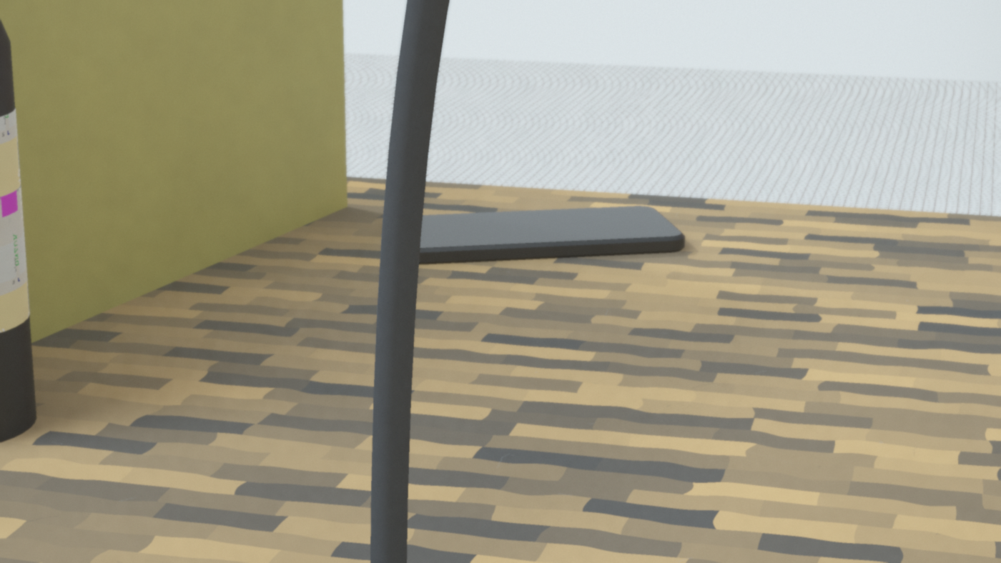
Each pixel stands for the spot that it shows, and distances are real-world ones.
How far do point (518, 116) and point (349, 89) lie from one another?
22.66 inches

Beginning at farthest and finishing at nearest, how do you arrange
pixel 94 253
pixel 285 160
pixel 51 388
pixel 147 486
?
pixel 285 160, pixel 94 253, pixel 51 388, pixel 147 486

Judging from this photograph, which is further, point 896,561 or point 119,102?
point 119,102

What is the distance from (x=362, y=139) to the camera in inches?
170.95

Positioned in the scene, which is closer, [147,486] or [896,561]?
[896,561]

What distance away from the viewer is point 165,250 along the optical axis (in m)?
0.86

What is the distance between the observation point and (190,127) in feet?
2.83

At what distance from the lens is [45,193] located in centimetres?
77.2

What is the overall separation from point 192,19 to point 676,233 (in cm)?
25.4

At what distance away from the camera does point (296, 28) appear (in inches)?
36.89

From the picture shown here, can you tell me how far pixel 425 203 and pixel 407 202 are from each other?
622 mm

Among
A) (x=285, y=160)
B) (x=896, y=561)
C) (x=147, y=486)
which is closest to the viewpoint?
(x=896, y=561)

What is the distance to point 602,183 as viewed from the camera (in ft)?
12.82

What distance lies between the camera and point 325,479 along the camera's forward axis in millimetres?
632

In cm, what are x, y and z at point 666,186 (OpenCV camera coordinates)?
(34.3, -19.6, 388.3)

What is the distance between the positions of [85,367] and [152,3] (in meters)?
0.18

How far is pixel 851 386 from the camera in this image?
2.379ft

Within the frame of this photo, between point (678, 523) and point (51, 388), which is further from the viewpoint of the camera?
point (51, 388)

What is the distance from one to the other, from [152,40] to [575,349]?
235mm

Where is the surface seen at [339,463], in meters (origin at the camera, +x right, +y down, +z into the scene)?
(-0.055, 0.063, 0.646)

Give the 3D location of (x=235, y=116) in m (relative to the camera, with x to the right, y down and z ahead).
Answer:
(-0.126, -0.079, 0.896)

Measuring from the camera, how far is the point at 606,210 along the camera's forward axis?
3.165ft

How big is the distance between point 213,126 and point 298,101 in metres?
0.08
